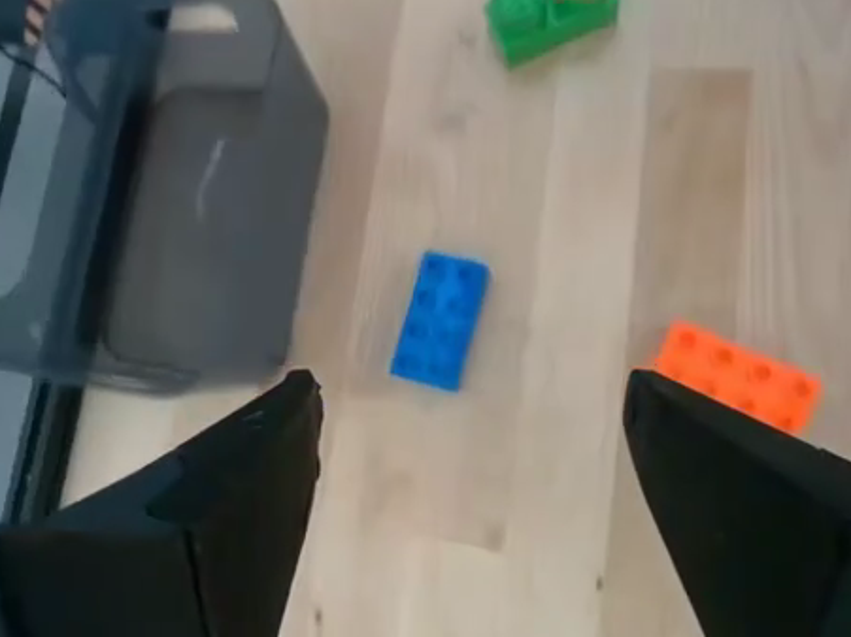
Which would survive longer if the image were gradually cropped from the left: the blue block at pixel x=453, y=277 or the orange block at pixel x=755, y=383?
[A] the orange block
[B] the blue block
[A]
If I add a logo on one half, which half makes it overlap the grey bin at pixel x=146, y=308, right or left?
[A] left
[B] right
[A]
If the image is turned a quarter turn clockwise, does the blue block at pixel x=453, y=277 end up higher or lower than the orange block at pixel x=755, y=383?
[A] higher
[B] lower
[A]
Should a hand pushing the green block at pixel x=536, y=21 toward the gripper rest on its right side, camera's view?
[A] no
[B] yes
[B]
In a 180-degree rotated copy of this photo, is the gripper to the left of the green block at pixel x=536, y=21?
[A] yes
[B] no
[B]
